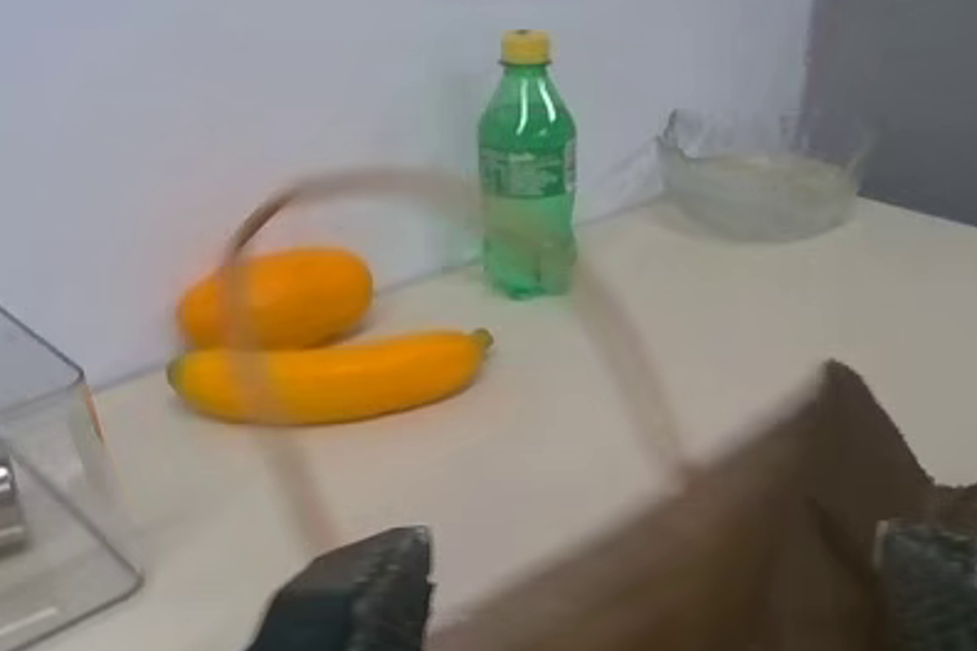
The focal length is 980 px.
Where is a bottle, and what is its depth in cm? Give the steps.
Pixel: (526, 124)
Edge pixels: (524, 30), (529, 296)
Size in the image = √((529 - 524)² + (296 - 30)²) = 266 px
True size ≈ 16.6 cm
Distance = focal length × true size / size in the image = 980 × 16.6 / 266 = 61.2 cm
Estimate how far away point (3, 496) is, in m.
0.390
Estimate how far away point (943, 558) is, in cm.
8.9
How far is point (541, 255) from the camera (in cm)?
64.2
